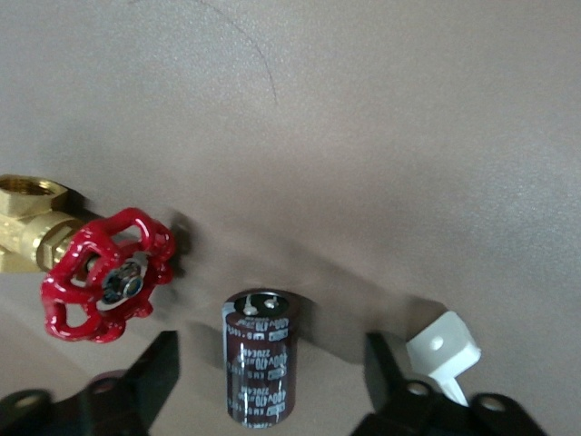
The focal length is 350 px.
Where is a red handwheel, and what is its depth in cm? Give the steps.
Location: (104, 277)
Edge pixels: (66, 340), (151, 218)
Size in pixels = sqrt((151 - 66)**2 + (340 - 218)**2) = 149 px
Actual size ~ 4.8 cm
Depth = focal length * actual size / size in pixels = 350 * 4.8 / 149 = 11.3 cm
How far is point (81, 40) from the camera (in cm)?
13.4
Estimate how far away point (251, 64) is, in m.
0.130
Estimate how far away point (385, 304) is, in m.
0.147
